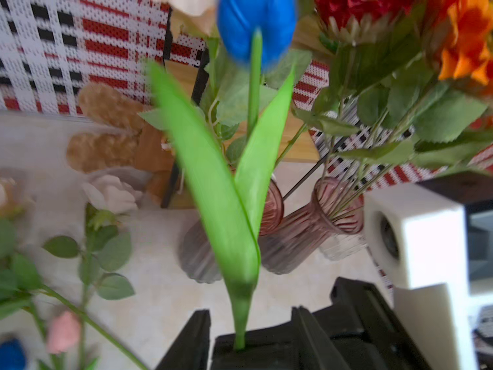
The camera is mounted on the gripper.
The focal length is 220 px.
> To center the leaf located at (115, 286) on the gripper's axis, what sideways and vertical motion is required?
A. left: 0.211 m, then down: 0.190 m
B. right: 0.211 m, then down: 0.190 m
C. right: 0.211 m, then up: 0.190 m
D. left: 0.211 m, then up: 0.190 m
A.
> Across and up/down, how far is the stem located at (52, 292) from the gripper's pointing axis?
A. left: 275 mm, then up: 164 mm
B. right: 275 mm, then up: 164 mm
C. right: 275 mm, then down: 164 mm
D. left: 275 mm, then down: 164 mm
D.
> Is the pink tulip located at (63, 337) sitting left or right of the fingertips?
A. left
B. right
A.
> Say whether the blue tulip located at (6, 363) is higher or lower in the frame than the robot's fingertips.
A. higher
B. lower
B.
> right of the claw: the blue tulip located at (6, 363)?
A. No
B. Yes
A.
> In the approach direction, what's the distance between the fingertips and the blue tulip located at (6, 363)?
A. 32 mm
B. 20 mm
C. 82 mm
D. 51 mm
C.
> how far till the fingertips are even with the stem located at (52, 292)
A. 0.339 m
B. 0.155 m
B.
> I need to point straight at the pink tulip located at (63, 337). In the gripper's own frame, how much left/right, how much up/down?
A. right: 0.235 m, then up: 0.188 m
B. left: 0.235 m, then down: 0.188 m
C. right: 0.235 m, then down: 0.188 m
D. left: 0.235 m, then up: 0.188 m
B.
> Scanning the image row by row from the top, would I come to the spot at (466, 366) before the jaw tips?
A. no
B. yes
A.
